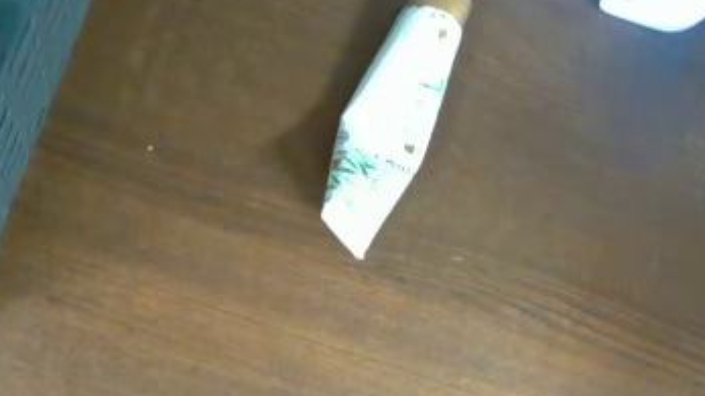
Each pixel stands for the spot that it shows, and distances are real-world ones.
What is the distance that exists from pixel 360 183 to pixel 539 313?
19.0cm

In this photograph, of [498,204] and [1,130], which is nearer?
[1,130]

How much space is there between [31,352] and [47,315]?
0.086ft

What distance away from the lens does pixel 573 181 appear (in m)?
0.568

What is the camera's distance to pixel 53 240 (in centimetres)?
43.7

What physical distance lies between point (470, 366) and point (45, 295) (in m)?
0.317

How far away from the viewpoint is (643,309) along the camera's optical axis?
0.567 metres

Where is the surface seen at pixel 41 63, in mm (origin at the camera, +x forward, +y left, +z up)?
(336, 164, 71)

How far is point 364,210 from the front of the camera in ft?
1.517

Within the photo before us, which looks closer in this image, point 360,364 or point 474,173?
point 360,364

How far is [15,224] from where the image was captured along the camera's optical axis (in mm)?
431

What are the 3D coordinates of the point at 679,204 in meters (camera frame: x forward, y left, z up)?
(0.596, -0.280, -0.006)

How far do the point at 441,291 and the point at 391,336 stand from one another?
0.054 m

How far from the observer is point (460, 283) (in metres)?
0.523

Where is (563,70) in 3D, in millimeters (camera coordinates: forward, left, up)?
(583, -178, 108)

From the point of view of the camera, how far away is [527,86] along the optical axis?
1.870 ft

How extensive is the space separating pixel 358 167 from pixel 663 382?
31.8cm

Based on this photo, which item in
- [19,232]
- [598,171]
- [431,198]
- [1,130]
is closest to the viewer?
[1,130]

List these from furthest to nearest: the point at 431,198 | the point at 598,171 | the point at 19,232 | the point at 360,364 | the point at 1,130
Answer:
1. the point at 598,171
2. the point at 431,198
3. the point at 360,364
4. the point at 19,232
5. the point at 1,130

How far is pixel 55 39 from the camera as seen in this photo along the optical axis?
0.353 metres

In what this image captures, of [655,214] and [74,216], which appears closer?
[74,216]

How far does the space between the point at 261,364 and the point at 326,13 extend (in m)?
0.276

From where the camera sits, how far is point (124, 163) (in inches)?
18.11
